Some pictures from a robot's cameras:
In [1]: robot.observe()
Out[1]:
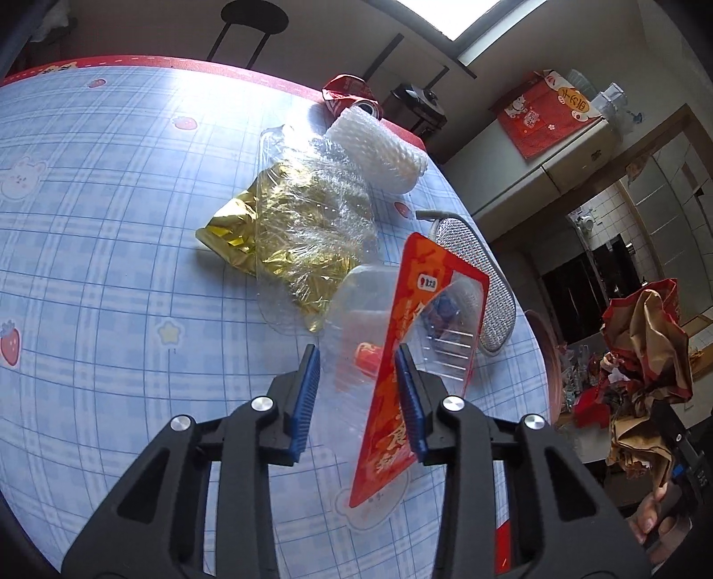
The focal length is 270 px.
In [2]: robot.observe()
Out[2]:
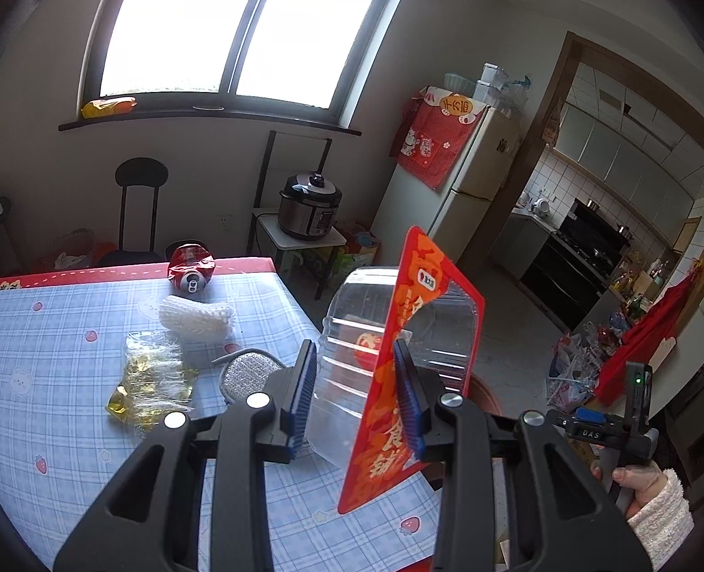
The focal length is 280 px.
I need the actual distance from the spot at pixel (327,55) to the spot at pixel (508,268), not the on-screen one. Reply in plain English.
approx 2.915m
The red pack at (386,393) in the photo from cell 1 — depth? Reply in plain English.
It's about 0.100m away.
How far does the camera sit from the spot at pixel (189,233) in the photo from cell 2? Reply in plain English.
Estimated at 1.277m.
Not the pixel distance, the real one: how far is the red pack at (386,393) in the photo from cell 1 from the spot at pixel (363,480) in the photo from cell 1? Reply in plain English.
Looks like 0.044m.
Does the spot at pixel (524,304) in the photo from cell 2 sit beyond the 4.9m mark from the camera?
Nope.
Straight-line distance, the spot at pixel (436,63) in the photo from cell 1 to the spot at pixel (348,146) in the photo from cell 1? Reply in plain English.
I get 1.315m.
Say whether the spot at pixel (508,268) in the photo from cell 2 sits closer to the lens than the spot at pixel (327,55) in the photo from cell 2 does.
Nope.
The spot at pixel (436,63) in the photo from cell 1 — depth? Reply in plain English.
It's about 1.012m away.
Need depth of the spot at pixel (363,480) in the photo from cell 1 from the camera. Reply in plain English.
The depth is 0.098m.
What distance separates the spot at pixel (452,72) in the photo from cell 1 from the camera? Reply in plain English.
I'd estimate 1.074m.
